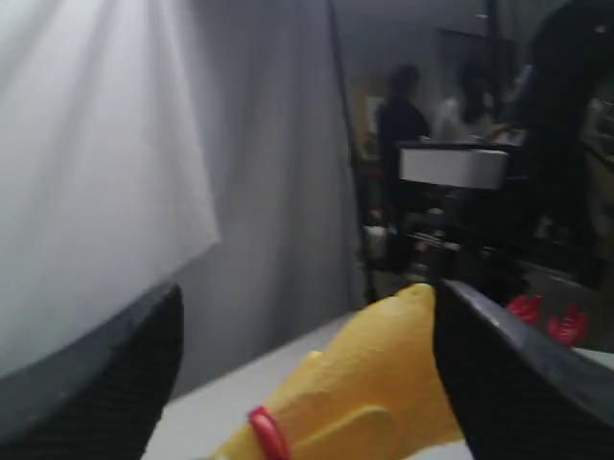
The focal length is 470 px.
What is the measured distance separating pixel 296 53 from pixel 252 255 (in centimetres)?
51.1

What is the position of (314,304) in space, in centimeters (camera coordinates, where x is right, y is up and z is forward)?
(2.2, -22.6, 111.4)

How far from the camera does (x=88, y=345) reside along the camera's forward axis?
3.27 inches

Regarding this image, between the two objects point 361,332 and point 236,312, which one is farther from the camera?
point 236,312

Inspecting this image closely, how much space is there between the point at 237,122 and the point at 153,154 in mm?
210

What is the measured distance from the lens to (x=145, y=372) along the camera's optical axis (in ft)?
0.315

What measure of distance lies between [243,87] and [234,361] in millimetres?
579

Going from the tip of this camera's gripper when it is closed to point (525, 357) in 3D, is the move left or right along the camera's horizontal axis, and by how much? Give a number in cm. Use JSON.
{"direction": "right", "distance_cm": 3.5}

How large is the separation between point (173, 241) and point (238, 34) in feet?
1.566

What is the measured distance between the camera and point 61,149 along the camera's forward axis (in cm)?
78.2

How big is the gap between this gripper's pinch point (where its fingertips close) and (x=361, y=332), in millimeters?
146

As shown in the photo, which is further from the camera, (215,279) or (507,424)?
(215,279)

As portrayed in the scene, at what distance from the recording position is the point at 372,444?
0.771 ft

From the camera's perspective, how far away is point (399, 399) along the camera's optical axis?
0.801 ft

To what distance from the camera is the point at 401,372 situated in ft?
0.806

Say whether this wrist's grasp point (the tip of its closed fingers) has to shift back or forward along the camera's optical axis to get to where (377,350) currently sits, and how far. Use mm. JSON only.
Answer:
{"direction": "forward", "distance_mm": 128}

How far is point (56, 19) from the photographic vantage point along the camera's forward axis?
0.796 metres

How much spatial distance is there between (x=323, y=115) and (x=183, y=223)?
49.4 cm

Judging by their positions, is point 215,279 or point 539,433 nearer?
point 539,433

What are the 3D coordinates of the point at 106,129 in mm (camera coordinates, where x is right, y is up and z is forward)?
(-346, 138, 831)

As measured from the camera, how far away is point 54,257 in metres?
0.757

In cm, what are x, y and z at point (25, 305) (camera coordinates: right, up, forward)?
(-42.7, -14.8, 72.8)

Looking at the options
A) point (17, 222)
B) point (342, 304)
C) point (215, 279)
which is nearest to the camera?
point (17, 222)

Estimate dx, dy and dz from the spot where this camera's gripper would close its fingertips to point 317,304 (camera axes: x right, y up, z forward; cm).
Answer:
(2.7, -19.6, 100.3)

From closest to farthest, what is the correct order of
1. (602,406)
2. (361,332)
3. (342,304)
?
1. (602,406)
2. (361,332)
3. (342,304)

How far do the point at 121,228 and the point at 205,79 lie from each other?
353 mm

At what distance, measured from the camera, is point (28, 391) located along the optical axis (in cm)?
6.7
